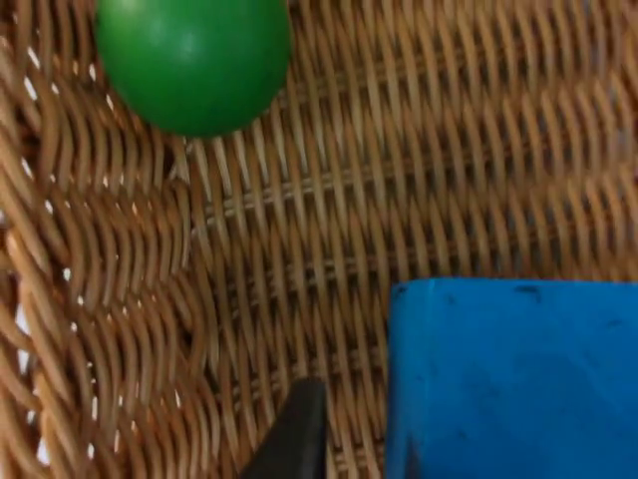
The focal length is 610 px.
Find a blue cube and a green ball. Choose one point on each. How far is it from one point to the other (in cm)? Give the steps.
Blue cube: pixel (512, 379), depth ≈ 11.2 cm
Green ball: pixel (194, 61), depth ≈ 12.9 cm
Gap in the image plane ≈ 8.9 cm
Depth gap = 12.9 − 11.2 = 1.7 cm
Total distance = √(gap in the image plane² + depth gap²) = √(8.9² + 1.7²) = 9.1 cm
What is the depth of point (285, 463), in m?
0.082
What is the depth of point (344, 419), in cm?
16.4
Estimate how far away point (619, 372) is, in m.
0.113
